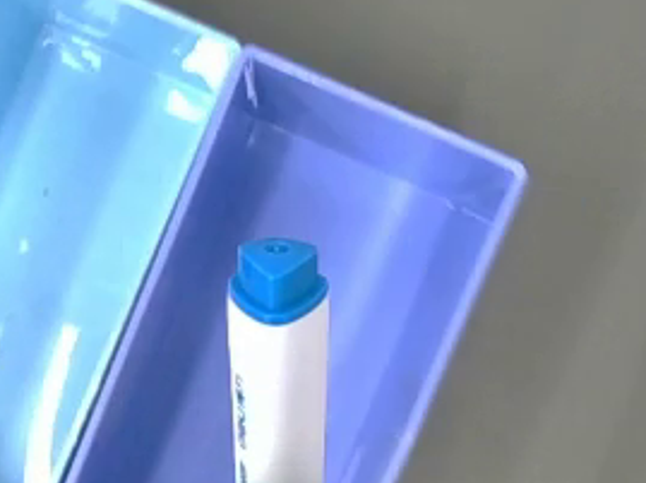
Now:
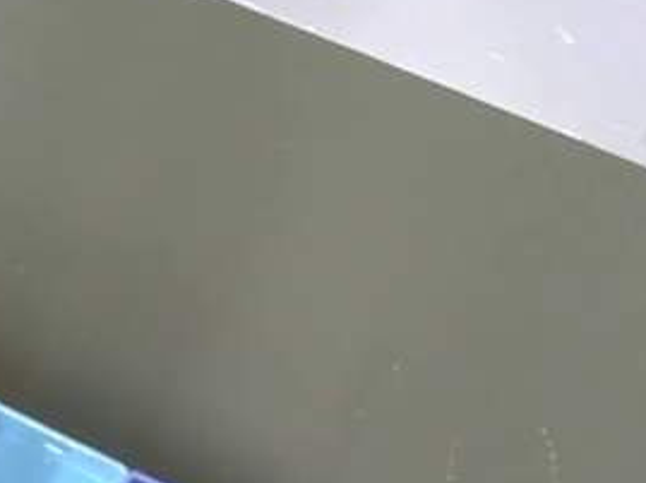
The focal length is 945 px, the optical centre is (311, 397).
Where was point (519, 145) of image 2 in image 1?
out of view
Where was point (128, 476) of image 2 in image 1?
[242, 56]
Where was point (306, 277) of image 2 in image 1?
out of view
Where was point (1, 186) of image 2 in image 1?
out of view
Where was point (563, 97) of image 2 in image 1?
out of view
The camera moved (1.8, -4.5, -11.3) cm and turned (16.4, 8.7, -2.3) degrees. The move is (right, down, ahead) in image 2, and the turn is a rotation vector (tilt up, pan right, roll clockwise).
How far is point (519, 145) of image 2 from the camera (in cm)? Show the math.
Same point in image 1: out of view, so can't triangulate
Depth by eye ≈ 47.7 cm
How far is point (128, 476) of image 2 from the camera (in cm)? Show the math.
Same point in image 1: (242, 56)
Lens distortion: small
Corrected for the turn = (242, 56) rotated by (-16.4, -8.7, 2.3) degrees = (111, 331)
Disparity in y = 331 − 476 = -145 px
Pixels from centre = 331 − 397 = -66 px
Depth = (focal length × move down − pixels from centre × move ahead) ÷ disparity = (945 × (-4.5) − (-66) × (-11.3)) ÷ (-145) = (-4252.5 − 745.8) ÷ (-145) = -4998.3 ÷ (-145) = 34.5 cm
